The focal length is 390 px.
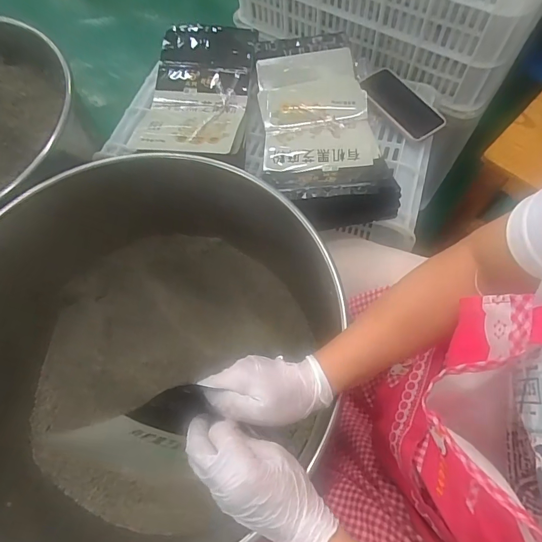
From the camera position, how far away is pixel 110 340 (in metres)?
0.718

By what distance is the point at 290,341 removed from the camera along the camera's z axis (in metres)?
0.770

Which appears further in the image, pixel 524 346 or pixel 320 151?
pixel 320 151

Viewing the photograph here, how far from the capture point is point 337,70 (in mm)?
721

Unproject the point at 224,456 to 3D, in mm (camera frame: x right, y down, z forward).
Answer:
(-40, 158, 334)

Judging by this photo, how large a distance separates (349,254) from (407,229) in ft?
0.341

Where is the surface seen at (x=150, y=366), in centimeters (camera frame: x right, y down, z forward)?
(-21.9, 17.4, 71.2)

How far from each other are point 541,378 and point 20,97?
926 millimetres

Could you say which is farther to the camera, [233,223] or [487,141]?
[487,141]

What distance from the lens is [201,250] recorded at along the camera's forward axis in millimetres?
770

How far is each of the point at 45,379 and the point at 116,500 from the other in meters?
0.246

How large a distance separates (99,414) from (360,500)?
1.492 feet

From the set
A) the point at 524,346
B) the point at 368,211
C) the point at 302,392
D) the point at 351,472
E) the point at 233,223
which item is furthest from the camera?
the point at 233,223

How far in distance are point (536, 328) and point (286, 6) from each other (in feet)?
2.814

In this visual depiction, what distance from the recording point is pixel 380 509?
1.427 feet

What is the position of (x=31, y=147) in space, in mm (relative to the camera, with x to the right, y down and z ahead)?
(-442, -228, 724)

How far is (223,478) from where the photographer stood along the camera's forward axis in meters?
0.329

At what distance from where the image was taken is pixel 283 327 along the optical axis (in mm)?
776

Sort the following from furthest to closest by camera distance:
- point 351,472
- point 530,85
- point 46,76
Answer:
point 530,85
point 46,76
point 351,472

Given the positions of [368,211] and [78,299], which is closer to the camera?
[368,211]

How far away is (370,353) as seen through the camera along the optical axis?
1.273 ft

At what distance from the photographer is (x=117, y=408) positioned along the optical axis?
683mm

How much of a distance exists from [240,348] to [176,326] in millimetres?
132
